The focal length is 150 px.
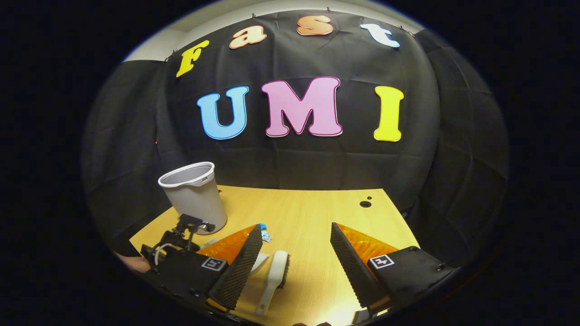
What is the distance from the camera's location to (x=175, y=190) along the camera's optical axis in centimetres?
31.4

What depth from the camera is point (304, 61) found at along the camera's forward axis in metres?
0.48

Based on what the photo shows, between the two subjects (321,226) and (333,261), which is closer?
(333,261)

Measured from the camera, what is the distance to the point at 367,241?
0.09 m

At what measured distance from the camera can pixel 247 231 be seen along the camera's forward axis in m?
0.13

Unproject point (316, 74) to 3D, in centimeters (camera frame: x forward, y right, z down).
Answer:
(50.3, 11.1, -45.7)

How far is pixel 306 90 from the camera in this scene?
542 millimetres

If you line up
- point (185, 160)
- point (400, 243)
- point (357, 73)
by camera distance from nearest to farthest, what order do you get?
point (400, 243)
point (357, 73)
point (185, 160)

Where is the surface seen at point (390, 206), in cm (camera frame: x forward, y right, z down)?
(49.7, 43.2, 19.7)

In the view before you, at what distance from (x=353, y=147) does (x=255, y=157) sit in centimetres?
47.3

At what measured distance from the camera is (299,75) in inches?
20.34

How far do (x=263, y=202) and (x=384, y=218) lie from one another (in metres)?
0.52

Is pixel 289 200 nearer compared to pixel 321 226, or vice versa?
pixel 321 226

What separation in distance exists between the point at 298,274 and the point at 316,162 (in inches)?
20.91

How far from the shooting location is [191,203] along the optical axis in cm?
34.1

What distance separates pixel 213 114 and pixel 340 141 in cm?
65.4

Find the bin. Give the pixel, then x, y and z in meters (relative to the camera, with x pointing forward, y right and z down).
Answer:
(195, 194), at (0.343, -0.275, 0.092)

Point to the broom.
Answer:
(273, 278)

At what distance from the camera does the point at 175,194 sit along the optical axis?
12.48 inches
